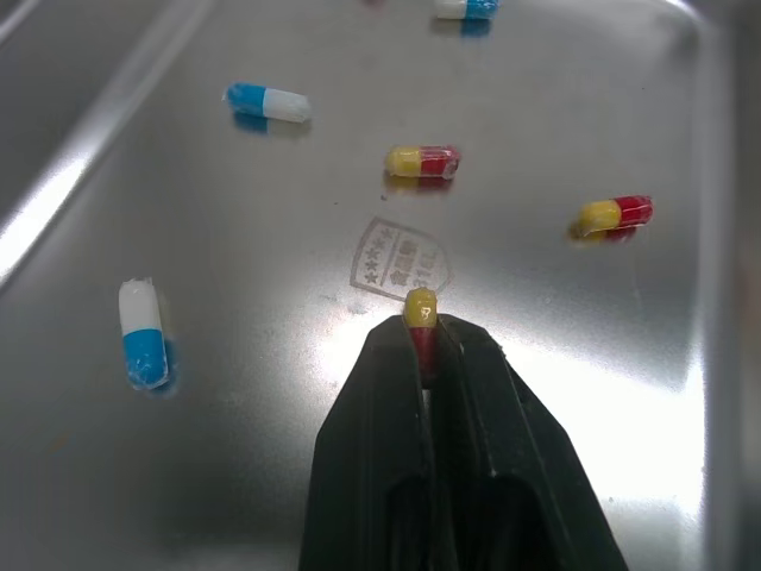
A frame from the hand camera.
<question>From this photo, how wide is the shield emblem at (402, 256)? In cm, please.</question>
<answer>~2.4cm</answer>
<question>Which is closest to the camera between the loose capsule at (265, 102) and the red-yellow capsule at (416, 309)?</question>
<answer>The red-yellow capsule</answer>
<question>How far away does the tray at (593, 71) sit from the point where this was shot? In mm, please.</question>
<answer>~147mm</answer>
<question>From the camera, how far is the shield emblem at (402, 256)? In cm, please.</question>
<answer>~11.6cm</answer>
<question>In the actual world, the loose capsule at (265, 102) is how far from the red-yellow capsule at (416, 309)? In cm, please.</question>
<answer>~7.2cm</answer>
